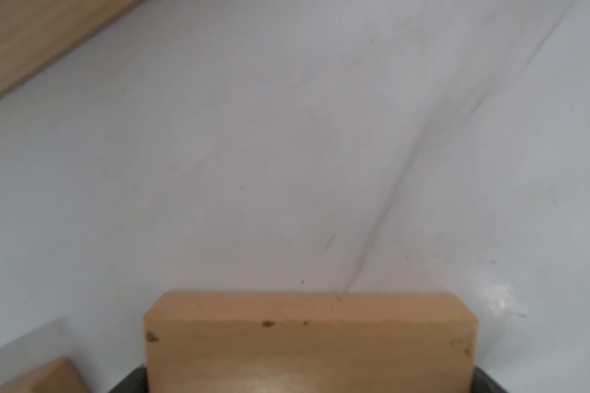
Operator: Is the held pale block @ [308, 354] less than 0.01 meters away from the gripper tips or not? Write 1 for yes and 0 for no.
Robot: 0
